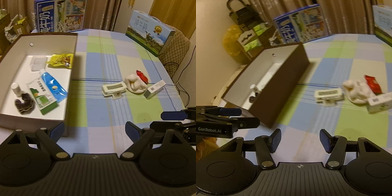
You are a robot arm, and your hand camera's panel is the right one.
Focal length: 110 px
| the white clip-on display at (328, 95) z distance from camera | 32.4 centimeters. |
| measured depth of the white sock at (356, 92) | 26.9 centimeters. |
| nearest to cam (the red packet at (373, 84)|the small white carton at (385, 101)) | The small white carton. |
| camera-to-surface at (368, 85) distance | 29.5 centimeters. |
| measured distance the red packet at (373, 84) to the surface at (354, 36) | 41.2 centimeters. |
| how much farther the surface at (249, 50) is than the surface at (368, 122) | 101.4 centimeters. |
| Euclidean the surface at (279, 98)–the white sock at (356, 92) | 23.8 centimeters. |
